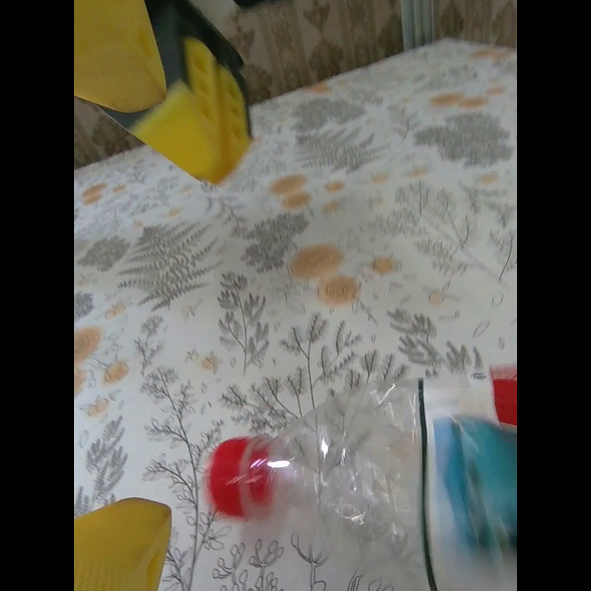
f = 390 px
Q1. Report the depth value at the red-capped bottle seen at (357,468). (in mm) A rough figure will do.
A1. Approx. 176 millimetres

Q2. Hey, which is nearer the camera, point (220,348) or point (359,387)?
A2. Point (359,387)

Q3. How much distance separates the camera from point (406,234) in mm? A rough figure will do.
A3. Approx. 298 millimetres

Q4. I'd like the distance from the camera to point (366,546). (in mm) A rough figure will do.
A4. Approx. 152 millimetres

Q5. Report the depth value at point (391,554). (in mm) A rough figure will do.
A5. Approx. 148 millimetres

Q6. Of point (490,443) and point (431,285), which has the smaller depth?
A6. Point (490,443)

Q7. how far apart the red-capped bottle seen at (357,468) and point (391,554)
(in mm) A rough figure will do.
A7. Approx. 36 millimetres

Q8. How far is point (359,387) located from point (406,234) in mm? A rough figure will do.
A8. Approx. 140 millimetres

